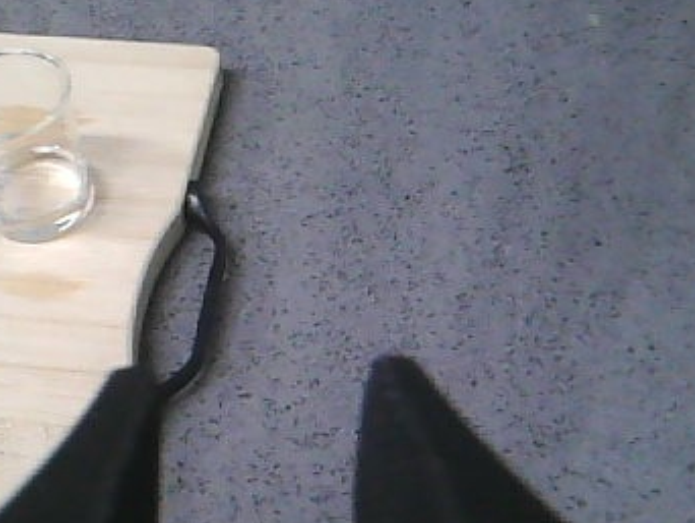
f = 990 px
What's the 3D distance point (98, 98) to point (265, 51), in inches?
3.5 in
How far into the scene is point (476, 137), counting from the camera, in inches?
17.3 in
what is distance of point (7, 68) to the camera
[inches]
14.4 in
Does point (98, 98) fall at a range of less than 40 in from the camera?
yes
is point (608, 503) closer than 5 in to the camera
no
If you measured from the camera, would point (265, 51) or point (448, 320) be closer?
point (448, 320)
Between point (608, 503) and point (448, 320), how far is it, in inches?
3.2 in
